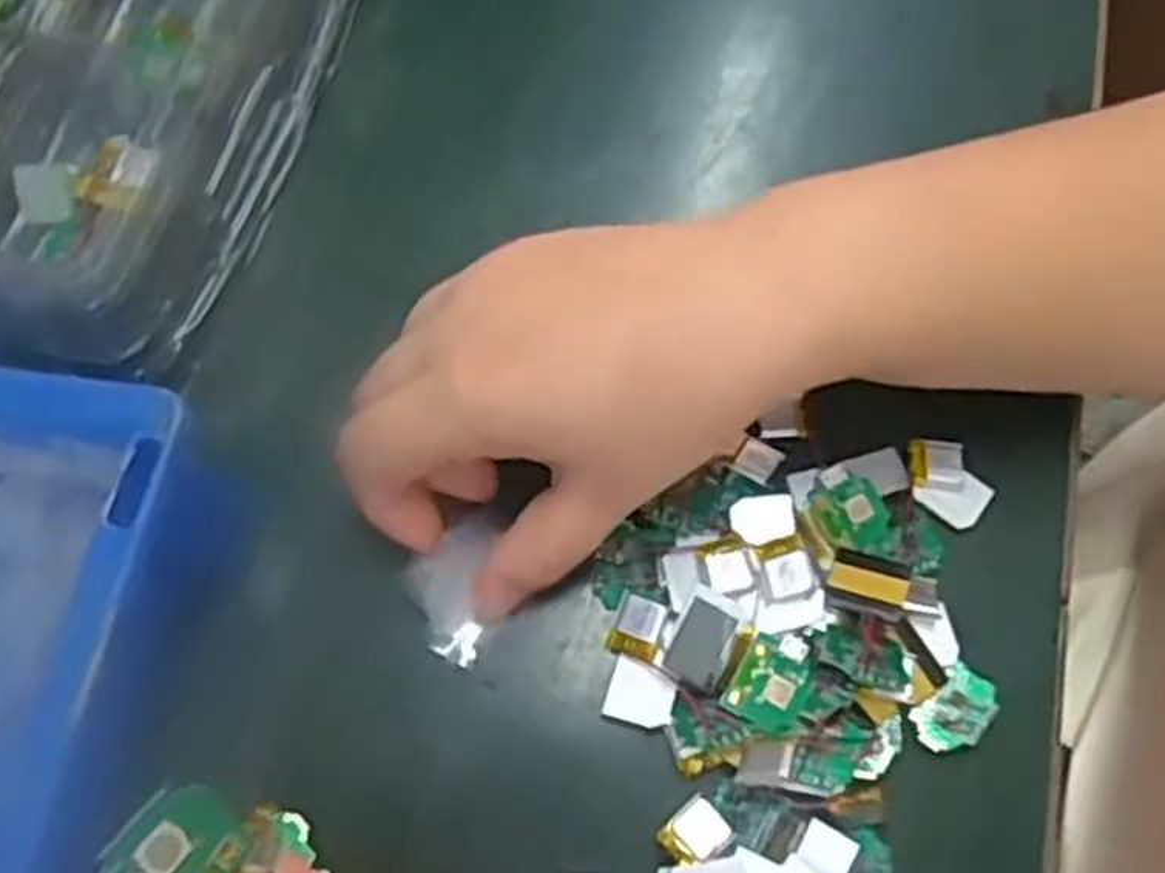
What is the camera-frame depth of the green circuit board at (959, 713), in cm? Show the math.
Opposite edges: (924, 748), (991, 681)
Actual size across the view ≈ 2.7 cm
Size in the image = sqrt((991 - 924)^2 + (748 - 681)^2) = 95 px
Focal length ≈ 1090 px
Distance from the camera = focal length * actual size / size in the image = 1090 * 2.7 / 95 = 31.0 cm
